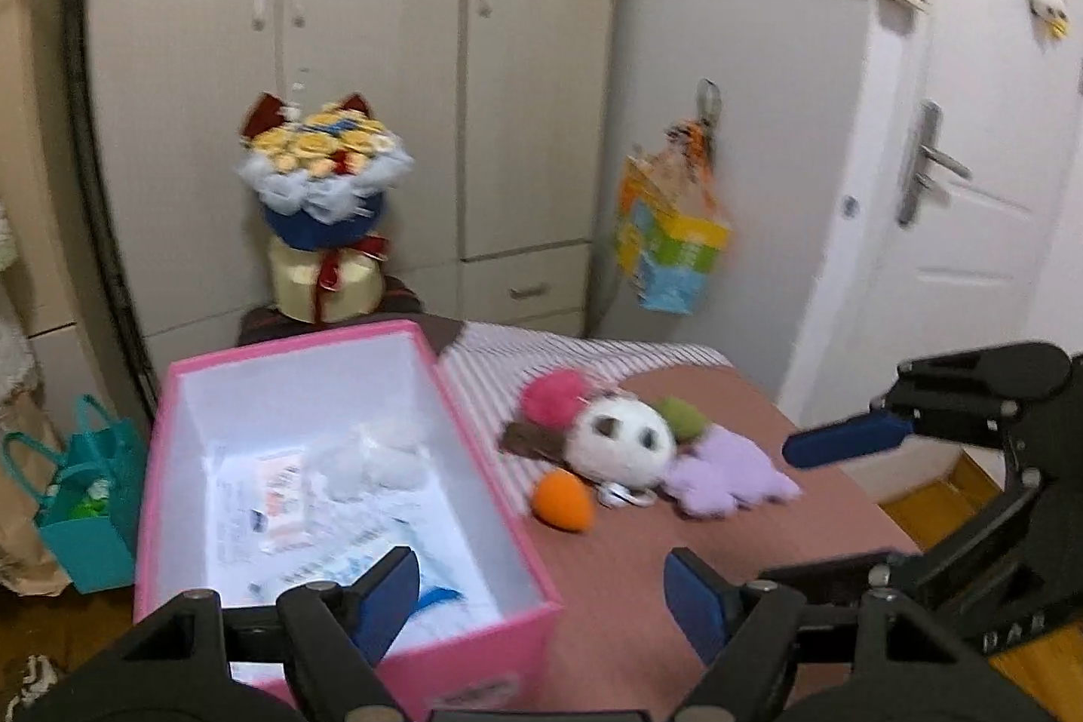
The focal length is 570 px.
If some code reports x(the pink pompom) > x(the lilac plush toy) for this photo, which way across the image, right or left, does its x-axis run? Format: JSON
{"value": "left"}

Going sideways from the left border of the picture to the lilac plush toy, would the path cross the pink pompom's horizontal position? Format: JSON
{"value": "yes"}

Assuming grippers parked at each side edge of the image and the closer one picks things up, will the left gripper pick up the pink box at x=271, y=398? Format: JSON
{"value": "yes"}

